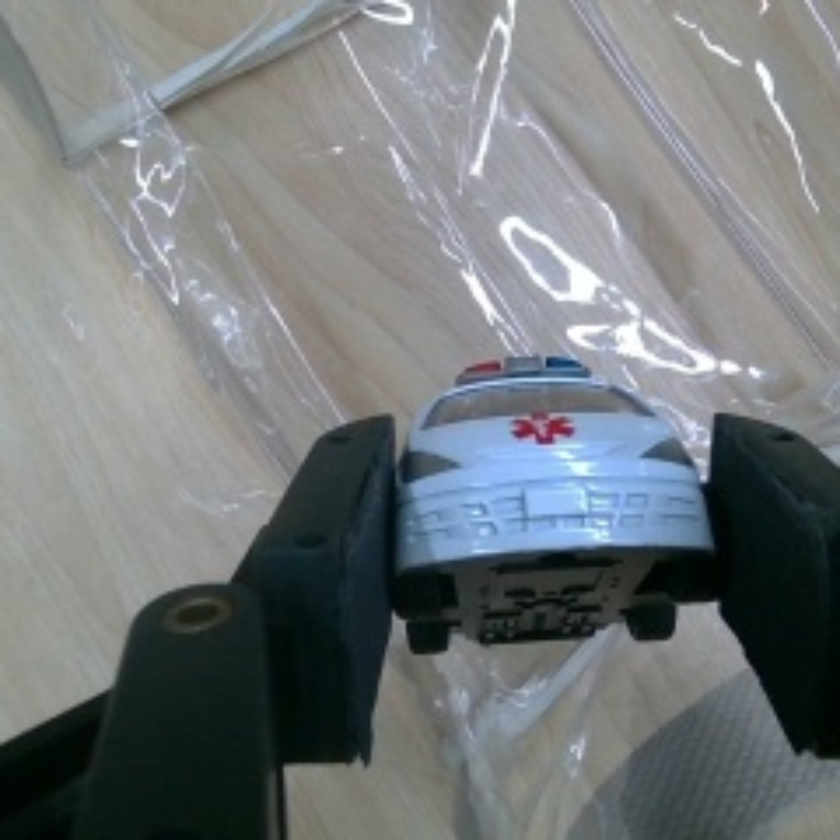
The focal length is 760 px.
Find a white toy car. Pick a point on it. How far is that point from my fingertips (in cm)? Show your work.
Where the fingertips would meet: pixel (548, 478), depth ≈ 11.2 cm
White toy car: pixel (554, 533), depth ≈ 8.6 cm
Ahead = object depth - fingertip depth = 8.6 - 11.2 = -2.6 cm
Right of the fingertips ≈ -0.1 cm
Down from the fingertips ≈ 0.4 cm
Straight-line distance = sqrt(ahead^2 + right^2 + down^2) = sqrt((-2.6)^2 + (-0.1)^2 + 0.4^2) = 2.6 cm
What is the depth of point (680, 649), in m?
0.26
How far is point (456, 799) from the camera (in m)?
0.24
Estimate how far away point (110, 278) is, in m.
0.25
